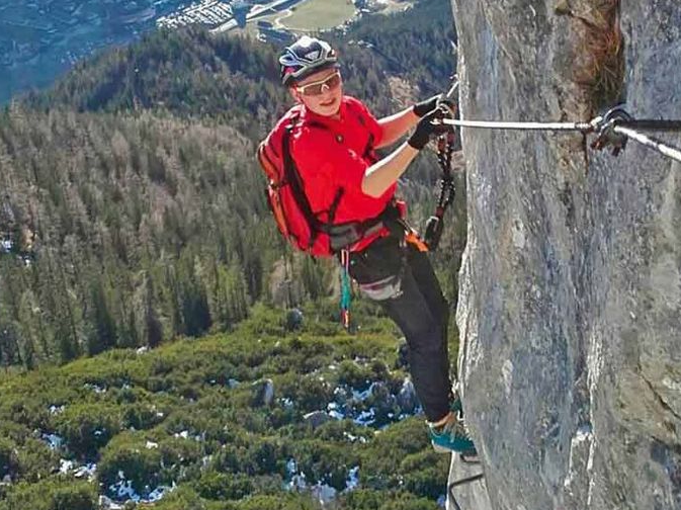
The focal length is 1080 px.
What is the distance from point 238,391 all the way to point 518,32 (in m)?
70.1

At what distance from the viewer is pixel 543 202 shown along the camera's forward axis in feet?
22.1

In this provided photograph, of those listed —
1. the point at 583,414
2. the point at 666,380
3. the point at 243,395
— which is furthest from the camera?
the point at 243,395

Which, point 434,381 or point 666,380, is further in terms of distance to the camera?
point 434,381

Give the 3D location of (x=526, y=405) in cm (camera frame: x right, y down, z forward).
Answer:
(131, 106, 755)

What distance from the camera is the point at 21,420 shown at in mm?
69098

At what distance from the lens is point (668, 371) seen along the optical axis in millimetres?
5171

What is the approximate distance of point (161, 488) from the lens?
65.0 metres

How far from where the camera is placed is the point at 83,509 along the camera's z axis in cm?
5994

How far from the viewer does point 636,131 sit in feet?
15.8

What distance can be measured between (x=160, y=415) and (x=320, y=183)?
2615 inches

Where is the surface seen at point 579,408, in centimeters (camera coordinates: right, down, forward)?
(145, 93, 651)

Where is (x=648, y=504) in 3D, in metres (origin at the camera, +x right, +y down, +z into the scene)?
(1.55, 1.26, 5.40)

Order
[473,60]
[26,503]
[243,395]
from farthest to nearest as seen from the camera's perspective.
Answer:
1. [243,395]
2. [26,503]
3. [473,60]

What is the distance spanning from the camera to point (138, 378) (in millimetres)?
75536

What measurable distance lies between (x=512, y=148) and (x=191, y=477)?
60.6 m

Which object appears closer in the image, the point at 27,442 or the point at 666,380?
the point at 666,380

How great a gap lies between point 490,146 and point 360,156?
0.95 meters

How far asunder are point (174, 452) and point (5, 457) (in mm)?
9925

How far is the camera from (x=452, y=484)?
10101 mm

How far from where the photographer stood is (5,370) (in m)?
77.6

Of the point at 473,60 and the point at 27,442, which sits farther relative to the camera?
the point at 27,442

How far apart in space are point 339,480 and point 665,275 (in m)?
60.7
